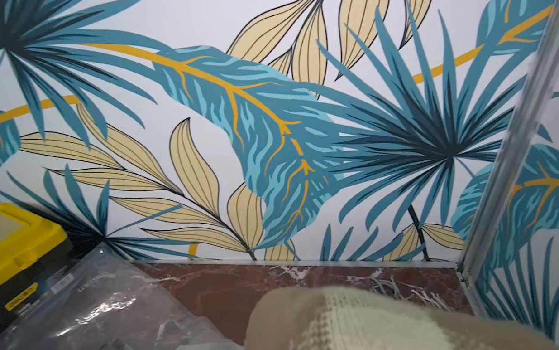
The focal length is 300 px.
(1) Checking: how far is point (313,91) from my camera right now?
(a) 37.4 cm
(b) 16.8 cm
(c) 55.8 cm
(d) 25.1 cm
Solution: (c)
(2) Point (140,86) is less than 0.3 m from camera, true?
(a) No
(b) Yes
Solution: (a)
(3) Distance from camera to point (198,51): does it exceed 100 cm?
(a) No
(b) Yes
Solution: (a)
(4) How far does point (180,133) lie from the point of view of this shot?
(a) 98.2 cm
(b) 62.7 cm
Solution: (b)
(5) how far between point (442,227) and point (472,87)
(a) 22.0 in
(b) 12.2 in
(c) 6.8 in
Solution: (b)
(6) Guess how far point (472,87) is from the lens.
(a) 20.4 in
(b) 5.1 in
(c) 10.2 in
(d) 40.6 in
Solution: (a)
